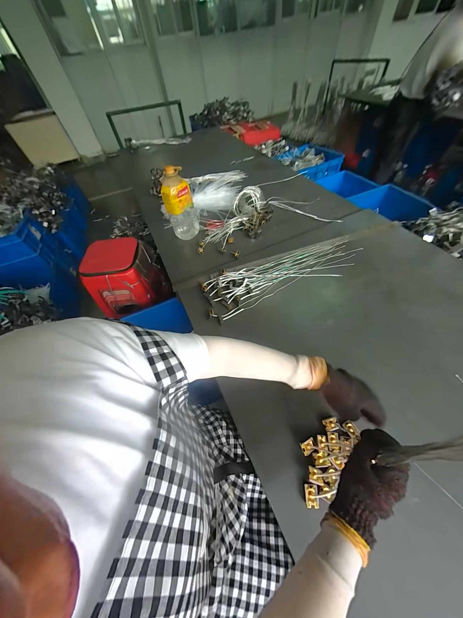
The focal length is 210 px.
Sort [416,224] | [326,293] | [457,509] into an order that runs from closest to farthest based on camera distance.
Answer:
1. [457,509]
2. [326,293]
3. [416,224]

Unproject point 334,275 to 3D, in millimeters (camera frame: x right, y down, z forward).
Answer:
(394, -129, 784)

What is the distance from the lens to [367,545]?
273 millimetres

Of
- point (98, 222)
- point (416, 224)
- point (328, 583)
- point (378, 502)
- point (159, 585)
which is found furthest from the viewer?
point (98, 222)

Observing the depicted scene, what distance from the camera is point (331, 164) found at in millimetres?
1773

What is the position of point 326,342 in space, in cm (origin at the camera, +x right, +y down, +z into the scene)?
(31.0, 11.1, 67.2)

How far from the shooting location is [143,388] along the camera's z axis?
245 mm

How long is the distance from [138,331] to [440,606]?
730 mm

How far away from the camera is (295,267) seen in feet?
2.685

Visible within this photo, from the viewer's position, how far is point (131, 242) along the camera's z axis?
1.167 meters

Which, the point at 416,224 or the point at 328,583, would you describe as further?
the point at 416,224

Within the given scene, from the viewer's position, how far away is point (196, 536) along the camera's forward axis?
0.746ft

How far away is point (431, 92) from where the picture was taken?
1.642 metres

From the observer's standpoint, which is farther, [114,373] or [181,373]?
[181,373]

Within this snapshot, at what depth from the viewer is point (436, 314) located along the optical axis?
0.678 meters

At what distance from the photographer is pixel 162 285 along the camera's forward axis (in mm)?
1382

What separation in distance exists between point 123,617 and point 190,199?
103.9cm

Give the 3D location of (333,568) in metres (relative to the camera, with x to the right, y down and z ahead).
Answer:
(0.129, 0.326, 0.258)

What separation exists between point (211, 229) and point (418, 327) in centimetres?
89.3

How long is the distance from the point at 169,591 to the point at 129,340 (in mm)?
232

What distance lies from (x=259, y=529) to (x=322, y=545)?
0.266 meters

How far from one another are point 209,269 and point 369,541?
81.2 cm

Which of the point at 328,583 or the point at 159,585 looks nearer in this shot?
the point at 159,585
